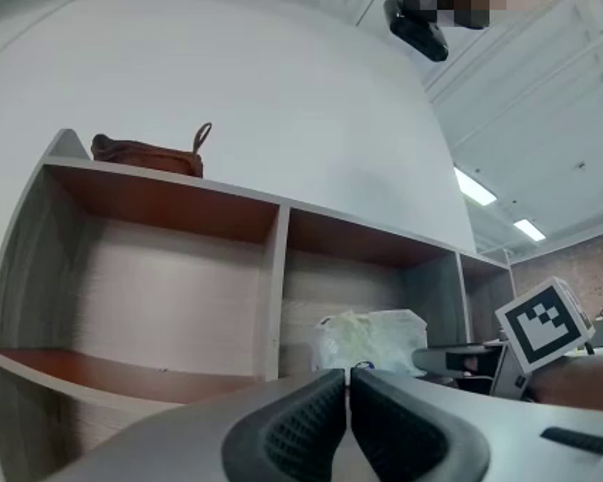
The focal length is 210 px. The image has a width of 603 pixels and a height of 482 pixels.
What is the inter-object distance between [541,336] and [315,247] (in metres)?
0.308

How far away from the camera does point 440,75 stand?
110.8cm

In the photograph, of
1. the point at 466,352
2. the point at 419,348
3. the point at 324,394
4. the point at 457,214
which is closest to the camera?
the point at 324,394

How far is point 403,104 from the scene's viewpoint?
0.744 meters

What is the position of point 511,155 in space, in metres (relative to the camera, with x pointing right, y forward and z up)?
(1.972, 1.422, 0.929)

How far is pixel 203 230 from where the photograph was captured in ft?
1.010

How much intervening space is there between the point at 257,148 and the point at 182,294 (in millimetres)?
292

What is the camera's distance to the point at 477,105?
46.82 inches

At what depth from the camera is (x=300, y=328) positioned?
0.317 m

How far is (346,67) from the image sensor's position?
702 mm

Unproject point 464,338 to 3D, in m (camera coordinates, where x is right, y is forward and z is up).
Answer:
(0.257, 0.257, -0.155)

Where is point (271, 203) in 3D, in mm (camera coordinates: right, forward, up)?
(-33, 238, 41)

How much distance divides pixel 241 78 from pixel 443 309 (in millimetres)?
690

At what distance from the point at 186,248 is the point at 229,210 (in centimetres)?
10.8

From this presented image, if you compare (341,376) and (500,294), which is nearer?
(341,376)

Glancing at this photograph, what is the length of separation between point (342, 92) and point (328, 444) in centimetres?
78.0

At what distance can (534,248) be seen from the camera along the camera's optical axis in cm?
242.7

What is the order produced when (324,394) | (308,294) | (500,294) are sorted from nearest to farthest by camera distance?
(324,394), (308,294), (500,294)

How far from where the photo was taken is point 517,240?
8.221 ft

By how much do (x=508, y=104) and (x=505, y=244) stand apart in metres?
2.820

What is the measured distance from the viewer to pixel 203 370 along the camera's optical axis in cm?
25.2

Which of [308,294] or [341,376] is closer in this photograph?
[341,376]

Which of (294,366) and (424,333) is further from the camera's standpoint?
(294,366)
